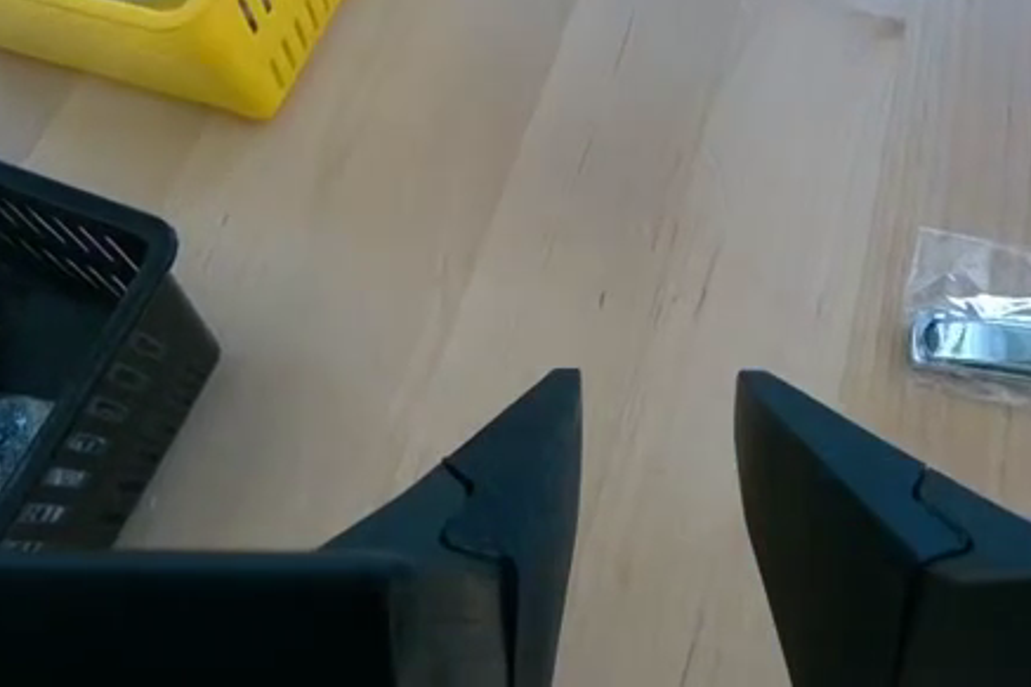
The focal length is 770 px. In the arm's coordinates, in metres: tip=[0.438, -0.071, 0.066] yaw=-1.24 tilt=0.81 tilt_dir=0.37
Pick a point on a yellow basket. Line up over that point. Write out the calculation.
Yellow basket: pixel (218, 50)
Going straight down, the gripper lands at: (645, 491)
Gap right in the picture: about -0.097 m
Gap up in the picture: about 0.094 m
Picture right, in the arm's axes = (cos(yaw), sin(yaw)) = (cos(-1.24), sin(-1.24)) = (0.325, -0.946)
Picture up, in the arm's axes = (-sin(yaw), cos(yaw)) = (0.946, 0.325)
Move = gap right * picture right + gap up * picture up = -0.097 * (0.325, -0.946) + 0.094 * (0.946, 0.325) = (0.057, 0.122) m
New position = tip + move = (0.438, -0.071) + (0.057, 0.122) = (0.495, 0.051) m
Length of the move = sqrt(0.057^2 + 0.122^2) = 0.135 m
Lined up to begin with (within 0.02 m)? 0.135 >= 0.02, so no
